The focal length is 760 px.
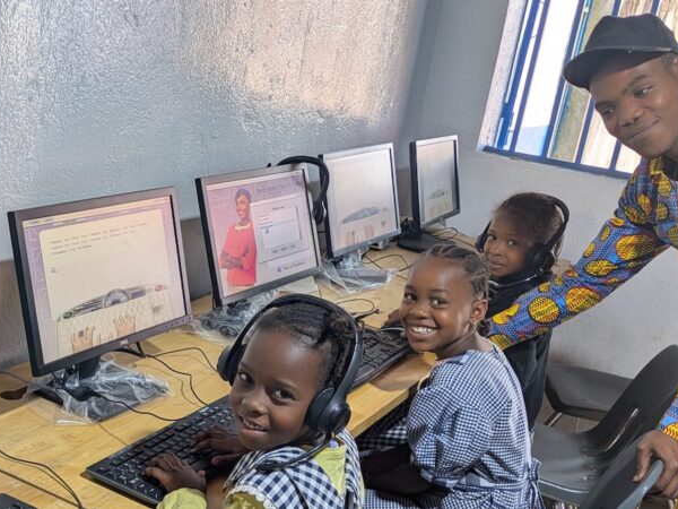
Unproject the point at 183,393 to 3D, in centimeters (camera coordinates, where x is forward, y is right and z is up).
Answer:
(159, -33, -30)

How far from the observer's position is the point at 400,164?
11.4ft

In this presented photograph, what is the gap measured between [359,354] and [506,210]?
1.34 metres

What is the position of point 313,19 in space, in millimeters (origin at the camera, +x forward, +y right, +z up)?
(2448, -86, 751)

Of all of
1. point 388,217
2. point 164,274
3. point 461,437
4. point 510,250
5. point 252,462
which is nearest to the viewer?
point 252,462

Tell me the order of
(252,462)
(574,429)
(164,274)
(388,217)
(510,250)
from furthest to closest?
(574,429), (388,217), (510,250), (164,274), (252,462)

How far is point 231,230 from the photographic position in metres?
1.96

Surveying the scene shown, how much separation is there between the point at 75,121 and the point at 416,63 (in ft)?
6.81

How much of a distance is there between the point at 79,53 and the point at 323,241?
122 centimetres

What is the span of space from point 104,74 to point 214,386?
74 centimetres

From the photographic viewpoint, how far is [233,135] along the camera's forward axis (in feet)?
7.29

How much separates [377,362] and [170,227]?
60cm

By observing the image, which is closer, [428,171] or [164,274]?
[164,274]

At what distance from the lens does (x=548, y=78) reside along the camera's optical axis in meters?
3.42

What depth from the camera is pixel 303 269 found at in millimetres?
2265

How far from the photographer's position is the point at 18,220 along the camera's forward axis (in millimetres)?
1307

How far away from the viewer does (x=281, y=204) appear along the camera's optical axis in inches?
85.7

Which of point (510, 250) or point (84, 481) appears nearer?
point (84, 481)

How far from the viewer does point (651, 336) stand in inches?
128

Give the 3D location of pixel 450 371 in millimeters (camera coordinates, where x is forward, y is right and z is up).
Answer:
(1463, 202, -218)

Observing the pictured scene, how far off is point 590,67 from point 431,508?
93 centimetres

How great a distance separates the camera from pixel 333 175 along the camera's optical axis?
8.14 ft

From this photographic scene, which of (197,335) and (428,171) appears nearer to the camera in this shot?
(197,335)
